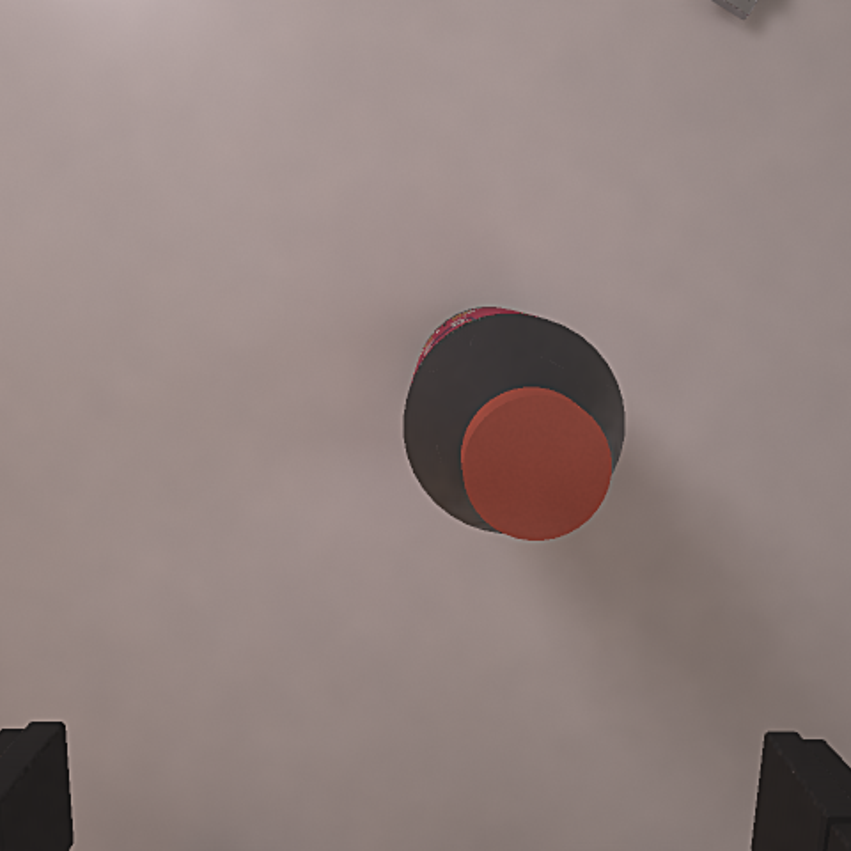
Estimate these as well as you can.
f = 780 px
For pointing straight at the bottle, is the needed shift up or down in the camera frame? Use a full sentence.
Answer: To be aimed dead at the bottle, I should move in my camera view up.
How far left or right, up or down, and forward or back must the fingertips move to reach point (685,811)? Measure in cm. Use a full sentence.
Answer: Reaching point (685,811) means the fingers travel 11.5 cm to the right, 16.3 cm down and 20.5 cm forward.
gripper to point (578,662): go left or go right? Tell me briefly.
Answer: Measured against the claw, point (578,662) lies right.
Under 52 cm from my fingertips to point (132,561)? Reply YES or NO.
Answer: YES
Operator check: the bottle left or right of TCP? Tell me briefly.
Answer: Measured against the claw, the bottle lies right.
